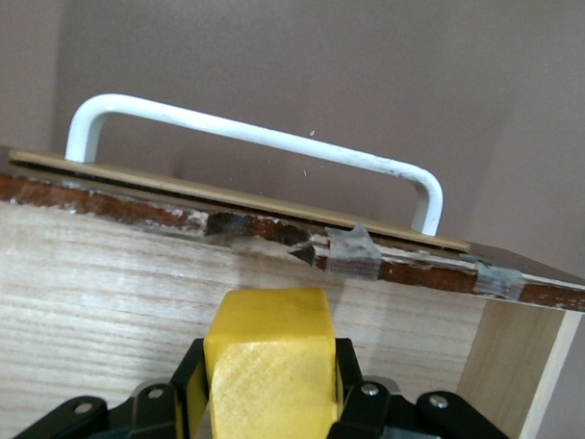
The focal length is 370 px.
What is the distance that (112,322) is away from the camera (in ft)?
0.64

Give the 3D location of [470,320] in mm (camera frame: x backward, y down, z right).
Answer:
(-227, 62, 109)

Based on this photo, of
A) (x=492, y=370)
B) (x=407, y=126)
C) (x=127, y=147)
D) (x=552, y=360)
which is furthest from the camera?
(x=407, y=126)

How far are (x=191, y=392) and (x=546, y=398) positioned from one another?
17.7cm

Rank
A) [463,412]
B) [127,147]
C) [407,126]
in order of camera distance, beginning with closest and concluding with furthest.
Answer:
[463,412]
[127,147]
[407,126]

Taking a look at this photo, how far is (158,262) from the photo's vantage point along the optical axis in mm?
192

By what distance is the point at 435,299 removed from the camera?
8.67 inches

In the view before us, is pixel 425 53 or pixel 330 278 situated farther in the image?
pixel 425 53

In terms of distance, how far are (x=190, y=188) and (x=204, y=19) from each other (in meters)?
0.18

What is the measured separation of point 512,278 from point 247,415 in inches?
4.53

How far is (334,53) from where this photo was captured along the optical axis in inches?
11.17

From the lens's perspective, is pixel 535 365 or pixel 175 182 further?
pixel 535 365

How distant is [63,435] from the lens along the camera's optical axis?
0.10m

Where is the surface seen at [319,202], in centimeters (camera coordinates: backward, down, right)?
(-31.4, -1.4, 2.3)

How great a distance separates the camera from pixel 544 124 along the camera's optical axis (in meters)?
0.32

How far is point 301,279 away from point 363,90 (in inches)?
6.69

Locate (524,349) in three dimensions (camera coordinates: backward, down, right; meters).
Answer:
(-0.193, 0.069, 0.122)

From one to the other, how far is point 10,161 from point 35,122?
0.17 metres

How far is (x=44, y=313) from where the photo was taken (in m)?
0.19

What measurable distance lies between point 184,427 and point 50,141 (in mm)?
247

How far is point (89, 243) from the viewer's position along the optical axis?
0.19 meters

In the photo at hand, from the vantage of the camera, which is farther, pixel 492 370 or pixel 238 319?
pixel 492 370

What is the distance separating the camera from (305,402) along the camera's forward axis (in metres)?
0.14
